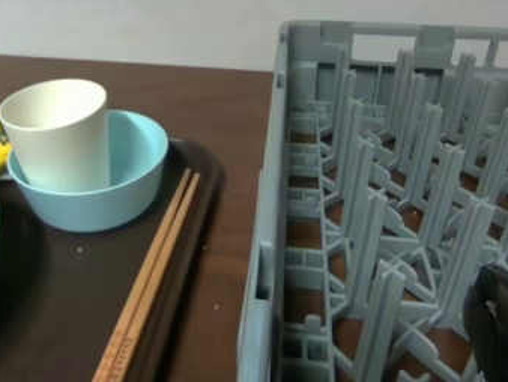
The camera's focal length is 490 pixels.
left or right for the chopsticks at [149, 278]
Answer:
left
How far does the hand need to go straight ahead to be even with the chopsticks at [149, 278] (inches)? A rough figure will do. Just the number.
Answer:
7
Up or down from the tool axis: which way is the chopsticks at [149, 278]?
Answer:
down
